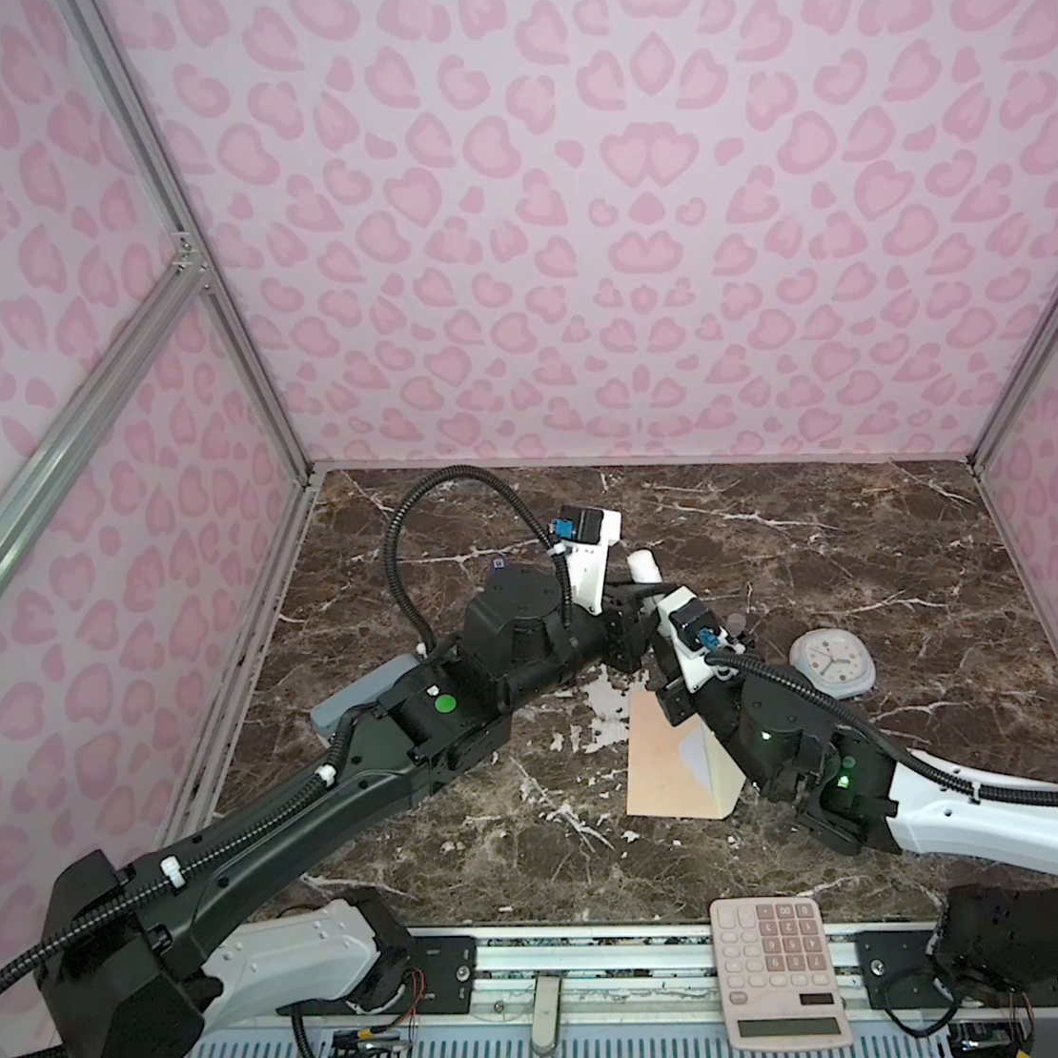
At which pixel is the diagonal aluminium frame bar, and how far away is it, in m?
(145, 328), 0.835 m
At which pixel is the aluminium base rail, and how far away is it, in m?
(469, 993), 0.734 m
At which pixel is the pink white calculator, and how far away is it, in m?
(779, 990), 0.722 m
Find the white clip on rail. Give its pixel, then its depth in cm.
(547, 988), 71.5 cm
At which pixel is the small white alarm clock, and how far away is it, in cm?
(838, 664), 95.2 cm
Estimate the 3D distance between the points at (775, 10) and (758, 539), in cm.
68.4
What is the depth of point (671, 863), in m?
0.823
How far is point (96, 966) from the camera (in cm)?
38.3
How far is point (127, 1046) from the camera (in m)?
0.393
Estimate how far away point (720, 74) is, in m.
0.827
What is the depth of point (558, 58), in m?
0.811
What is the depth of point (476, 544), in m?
1.129
